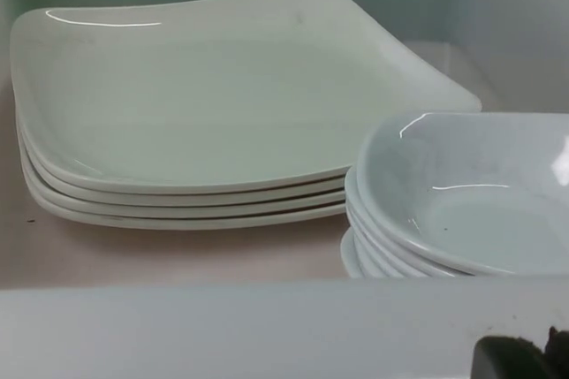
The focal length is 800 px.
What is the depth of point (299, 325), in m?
0.133
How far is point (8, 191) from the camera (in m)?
0.440
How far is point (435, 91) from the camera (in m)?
0.442
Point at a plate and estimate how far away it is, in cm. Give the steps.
Position in the image: (222, 94)
Edges: (19, 112), (437, 71)
Size in pixels = √((437 − 19)² + (112 − 71)²) = 420 px
Physical size ≈ 23.4 cm
Distance from the camera = focal length × physical size ÷ size in pixels = 800 × 23.4 ÷ 420 = 44.6 cm
